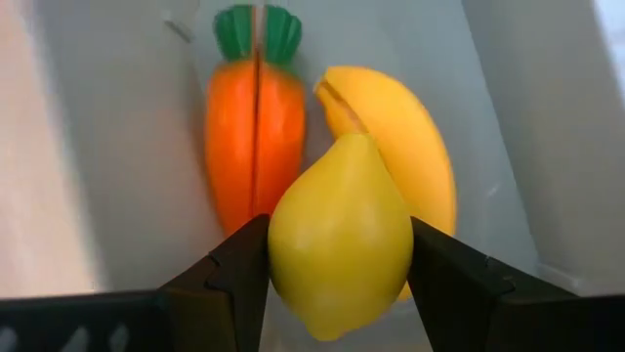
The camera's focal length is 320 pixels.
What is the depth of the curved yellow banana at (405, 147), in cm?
11.4
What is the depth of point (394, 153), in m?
0.11
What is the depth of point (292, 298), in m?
0.09
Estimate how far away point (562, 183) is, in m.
0.11
